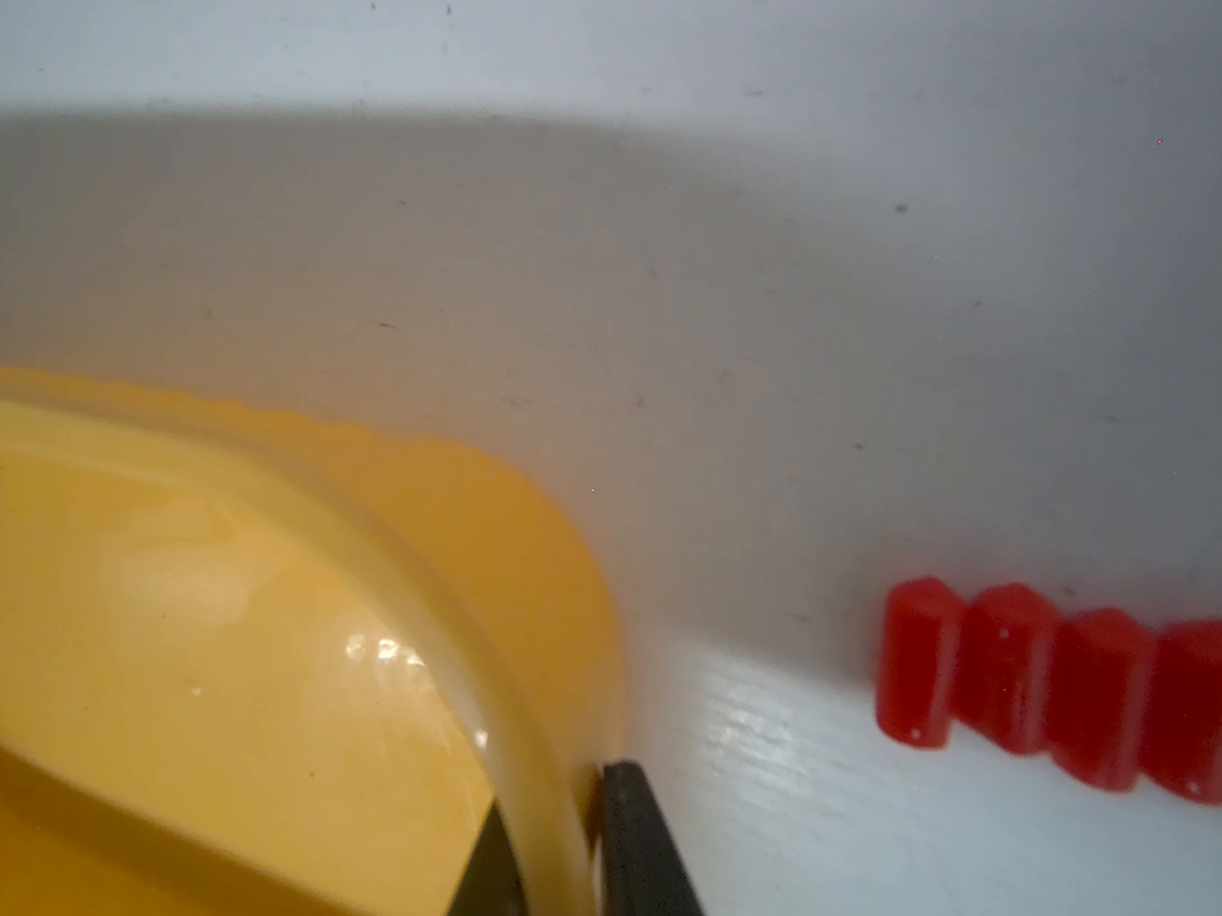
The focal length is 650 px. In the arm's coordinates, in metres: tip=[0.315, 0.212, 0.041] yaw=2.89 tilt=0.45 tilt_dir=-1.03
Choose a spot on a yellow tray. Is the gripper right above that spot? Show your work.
Yellow tray: at (54, 743)
Spot straight below the gripper: (620, 679)
Offset right in the picture ≈ -0.172 m
Offset up in the picture ≈ -0.051 m
Picture right, in the arm's axes = (cos(yaw), sin(yaw)) = (cos(2.89), sin(2.89)) = (-0.969, 0.249)
Picture up, in the arm's axes = (-sin(yaw), cos(yaw)) = (-0.249, -0.969)
Move = offset right × picture right + offset up × picture up = -0.172 × (-0.969, 0.249) + (-0.051) × (-0.249, -0.969) = (0.179, 0.007) m
Target = tip + move = (0.315, 0.212) + (0.179, 0.007) = (0.494, 0.219) m
Distance to move = √(0.179² + 0.007²) = 0.179 m
Lined up (within 0.02 m)? 0.179 ≥ 0.02, so no
